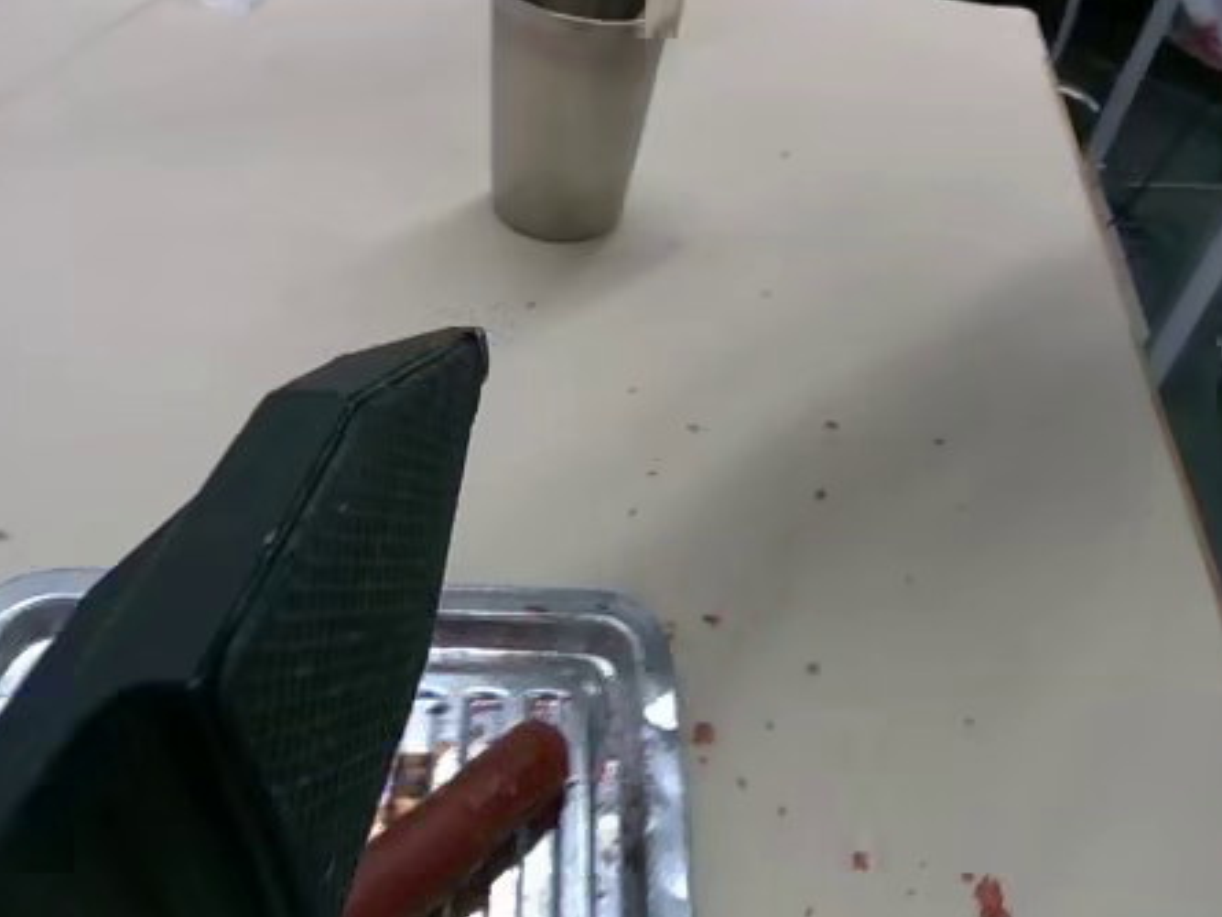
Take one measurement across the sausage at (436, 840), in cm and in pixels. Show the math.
True size ≈ 1.6 cm
Opposite edges: (411, 811), (468, 877)
Apparent size = √((468 - 411)² + (877 - 811)²) = 87 px
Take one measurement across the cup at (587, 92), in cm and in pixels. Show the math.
True size ≈ 5.2 cm
Opposite edges: (493, 95), (649, 91)
Apparent size = √((649 - 493)² + (95 - 91)²) = 156 px
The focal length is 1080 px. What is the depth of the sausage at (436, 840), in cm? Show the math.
Depth = focal length · true size / apparent size = 1080 · 1.6 / 87 = 19.9 cm
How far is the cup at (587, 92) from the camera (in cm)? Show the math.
Depth = focal length · true size / apparent size = 1080 · 5.2 / 156 = 36.0 cm
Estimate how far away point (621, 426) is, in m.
0.312
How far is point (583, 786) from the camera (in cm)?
21.8
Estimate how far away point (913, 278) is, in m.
0.406
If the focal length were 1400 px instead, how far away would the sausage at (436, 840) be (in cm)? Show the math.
Depth = focal length · true size / apparent size = 1400 · 1.6 / 87 = 25.7 cm
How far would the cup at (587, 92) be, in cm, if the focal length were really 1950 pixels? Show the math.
Depth = focal length · true size / apparent size = 1950 · 5.2 / 156 = 65.0 cm
